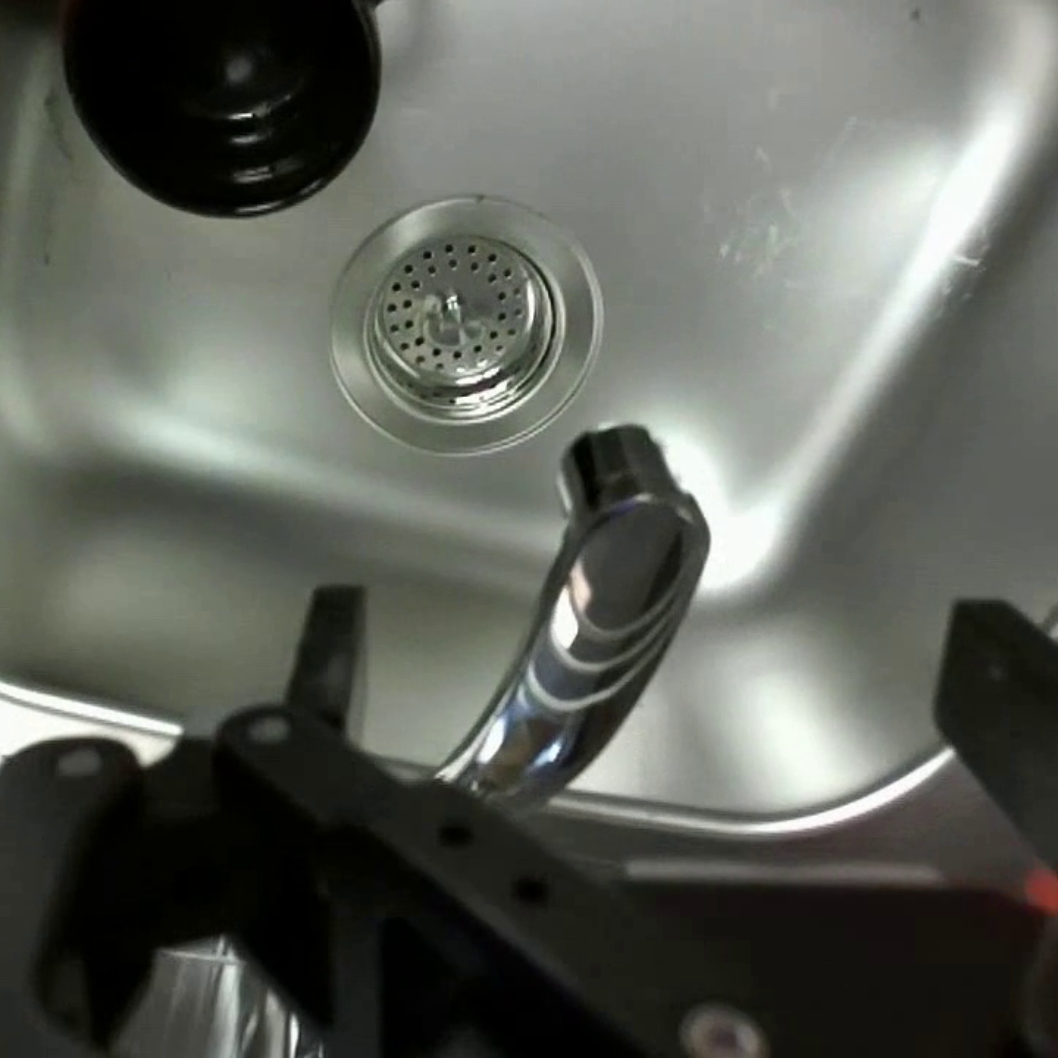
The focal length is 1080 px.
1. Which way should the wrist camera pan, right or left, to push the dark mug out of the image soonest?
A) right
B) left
A
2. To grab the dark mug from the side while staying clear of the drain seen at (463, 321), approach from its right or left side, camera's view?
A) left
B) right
A
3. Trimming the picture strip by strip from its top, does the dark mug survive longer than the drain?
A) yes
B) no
B
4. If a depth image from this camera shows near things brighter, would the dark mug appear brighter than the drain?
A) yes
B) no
A
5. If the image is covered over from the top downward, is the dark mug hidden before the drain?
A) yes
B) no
A
